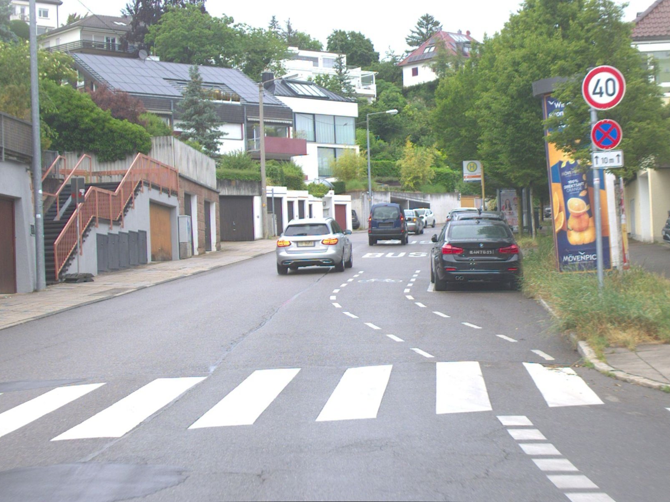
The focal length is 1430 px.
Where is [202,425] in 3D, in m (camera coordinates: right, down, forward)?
(-1.11, 1.45, 11.99)

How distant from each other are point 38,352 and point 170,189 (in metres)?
28.7

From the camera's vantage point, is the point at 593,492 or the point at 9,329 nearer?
the point at 593,492

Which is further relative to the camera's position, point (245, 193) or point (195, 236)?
point (245, 193)

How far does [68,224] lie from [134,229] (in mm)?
3552

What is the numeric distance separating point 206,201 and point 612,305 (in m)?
38.8

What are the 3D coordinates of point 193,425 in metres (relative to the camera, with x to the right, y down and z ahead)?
(-1.20, 1.47, 12.14)

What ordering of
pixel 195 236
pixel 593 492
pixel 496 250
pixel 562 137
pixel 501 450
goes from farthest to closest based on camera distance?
pixel 195 236
pixel 496 250
pixel 562 137
pixel 501 450
pixel 593 492

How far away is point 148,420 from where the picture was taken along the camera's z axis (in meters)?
12.4

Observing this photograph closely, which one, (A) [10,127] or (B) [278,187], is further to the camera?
(B) [278,187]

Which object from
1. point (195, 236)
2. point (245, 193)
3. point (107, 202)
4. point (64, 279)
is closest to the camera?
point (64, 279)

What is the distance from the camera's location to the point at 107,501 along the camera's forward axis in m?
8.79

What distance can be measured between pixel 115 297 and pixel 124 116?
870 inches

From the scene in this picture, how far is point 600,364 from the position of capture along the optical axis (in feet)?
54.2

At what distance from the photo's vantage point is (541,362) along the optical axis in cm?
1710

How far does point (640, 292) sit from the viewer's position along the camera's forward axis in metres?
20.9

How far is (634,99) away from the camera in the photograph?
19.3 metres

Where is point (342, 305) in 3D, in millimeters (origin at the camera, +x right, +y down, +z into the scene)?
(128, 969, 25562)

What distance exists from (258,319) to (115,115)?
98.3 feet

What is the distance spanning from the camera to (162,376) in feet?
53.3

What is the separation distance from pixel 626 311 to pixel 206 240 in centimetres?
3870

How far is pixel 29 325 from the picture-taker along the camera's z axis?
24.3 meters

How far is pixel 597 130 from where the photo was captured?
887 inches
